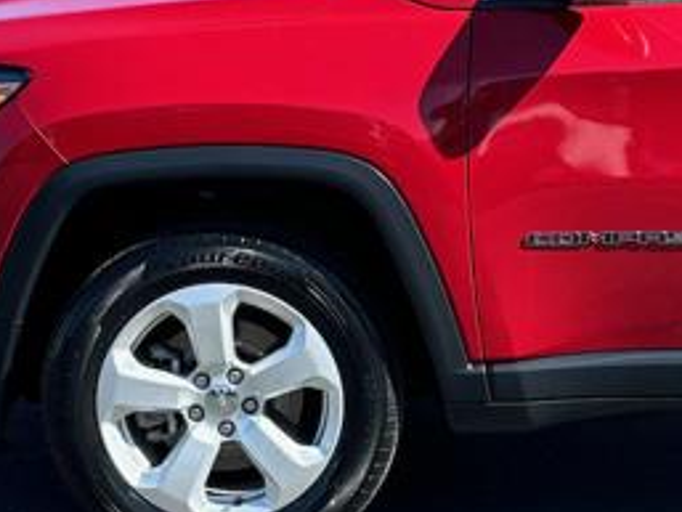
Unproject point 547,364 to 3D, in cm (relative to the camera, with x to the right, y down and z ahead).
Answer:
(45, 24, 400)

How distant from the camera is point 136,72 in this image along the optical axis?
3.99 meters

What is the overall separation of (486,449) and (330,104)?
1.49 metres

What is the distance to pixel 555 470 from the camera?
191 inches

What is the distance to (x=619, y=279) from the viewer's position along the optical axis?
3925 mm

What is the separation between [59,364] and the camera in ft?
13.6

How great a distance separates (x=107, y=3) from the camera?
4.20 metres

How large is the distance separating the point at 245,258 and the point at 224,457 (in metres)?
0.47

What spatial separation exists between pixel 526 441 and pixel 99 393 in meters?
1.45

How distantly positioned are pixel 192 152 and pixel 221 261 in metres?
0.26

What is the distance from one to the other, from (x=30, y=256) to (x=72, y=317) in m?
0.17

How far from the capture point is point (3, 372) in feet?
13.7

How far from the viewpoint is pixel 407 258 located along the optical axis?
12.9 feet

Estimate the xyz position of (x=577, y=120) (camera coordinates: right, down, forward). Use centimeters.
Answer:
(50, -28, 384)

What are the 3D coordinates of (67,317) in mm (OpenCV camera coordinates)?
(-600, 133, 4131)

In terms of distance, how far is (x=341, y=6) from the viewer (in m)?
3.99

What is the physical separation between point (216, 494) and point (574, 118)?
119 centimetres

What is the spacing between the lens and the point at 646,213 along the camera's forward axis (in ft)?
12.7
